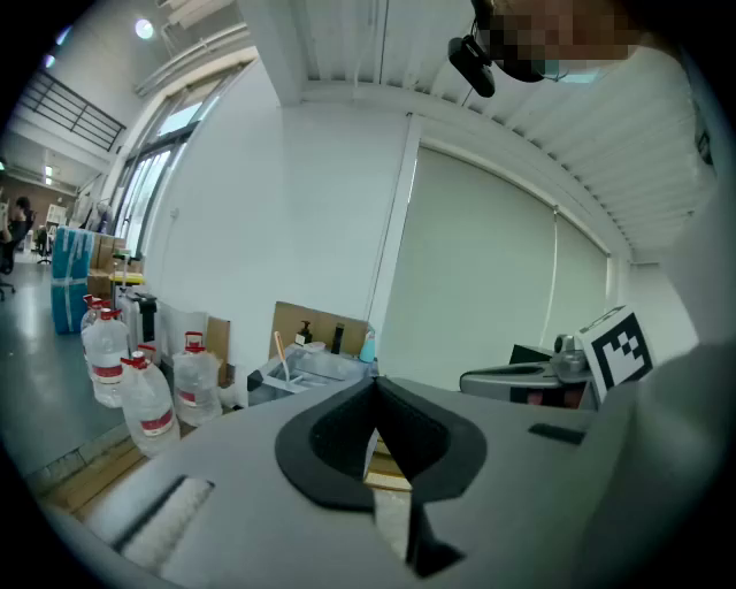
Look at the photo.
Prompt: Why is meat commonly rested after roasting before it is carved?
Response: Resting helps the meat retain its juices when it is carved.

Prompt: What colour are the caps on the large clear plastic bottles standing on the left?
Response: Red.

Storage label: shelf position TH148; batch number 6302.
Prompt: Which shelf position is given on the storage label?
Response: The shelf position given is TH148.

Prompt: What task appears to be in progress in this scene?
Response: Possibly cleaning or washing at a sink.

Prompt: Distance of pixel (515, 203) from camera < 67 cm? (yes/no)
Response: no

Prompt: If I'm looking through this camera, how far away is pixel (405, 314)? In cm, please. A rough figure will do.
Response: ~114 cm

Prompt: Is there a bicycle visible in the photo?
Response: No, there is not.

